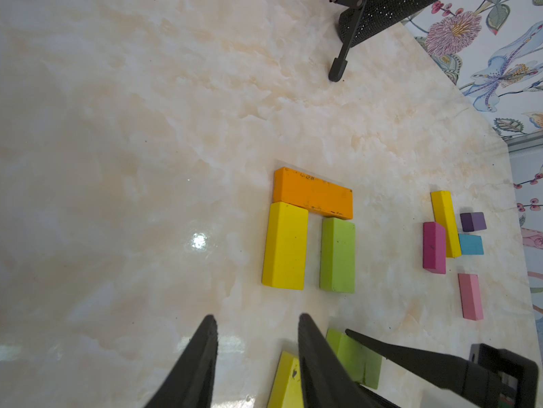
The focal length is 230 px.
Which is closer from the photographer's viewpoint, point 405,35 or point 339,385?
point 339,385

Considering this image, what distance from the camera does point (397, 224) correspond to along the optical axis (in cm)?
29.5

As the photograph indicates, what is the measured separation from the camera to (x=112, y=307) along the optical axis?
0.122 meters

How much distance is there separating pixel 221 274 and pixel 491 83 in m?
0.714

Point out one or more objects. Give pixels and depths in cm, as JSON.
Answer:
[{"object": "orange block", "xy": [312, 192], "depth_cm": 20.1}, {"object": "short yellow block", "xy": [284, 246], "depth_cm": 17.5}, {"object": "lime green block", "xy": [337, 254], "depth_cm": 20.6}]

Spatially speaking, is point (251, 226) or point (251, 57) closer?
point (251, 226)

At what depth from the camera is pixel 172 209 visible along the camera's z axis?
0.146 metres

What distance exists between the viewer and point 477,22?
0.421 meters

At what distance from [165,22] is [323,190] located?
0.573 feet

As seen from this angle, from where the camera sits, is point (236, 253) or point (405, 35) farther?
point (405, 35)

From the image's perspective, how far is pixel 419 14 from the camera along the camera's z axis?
41.7cm

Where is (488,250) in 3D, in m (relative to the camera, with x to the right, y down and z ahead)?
(0.410, 0.082, 0.457)

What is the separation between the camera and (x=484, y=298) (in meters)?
0.413

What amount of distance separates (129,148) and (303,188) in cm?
13.1

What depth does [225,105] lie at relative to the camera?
18.0 centimetres

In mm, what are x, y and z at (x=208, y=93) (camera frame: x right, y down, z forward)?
(-49, -80, 172)

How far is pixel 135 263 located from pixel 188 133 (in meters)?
0.087

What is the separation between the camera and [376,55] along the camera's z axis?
32.8 cm
